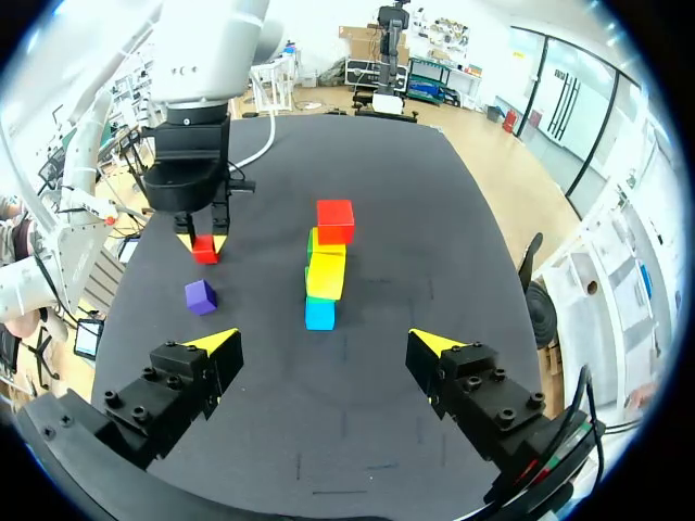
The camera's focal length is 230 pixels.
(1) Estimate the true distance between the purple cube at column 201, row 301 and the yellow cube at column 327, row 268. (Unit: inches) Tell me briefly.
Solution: 6.2 in
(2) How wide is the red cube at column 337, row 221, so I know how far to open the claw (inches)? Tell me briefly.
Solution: Around 1.1 in across.
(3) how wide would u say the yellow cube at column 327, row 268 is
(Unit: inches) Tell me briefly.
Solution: Somewhere near 1.2 in.
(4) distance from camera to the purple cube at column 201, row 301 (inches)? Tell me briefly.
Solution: About 9.1 in from the camera.
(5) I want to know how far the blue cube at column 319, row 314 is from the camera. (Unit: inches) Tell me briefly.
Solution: Approximately 9.2 in.
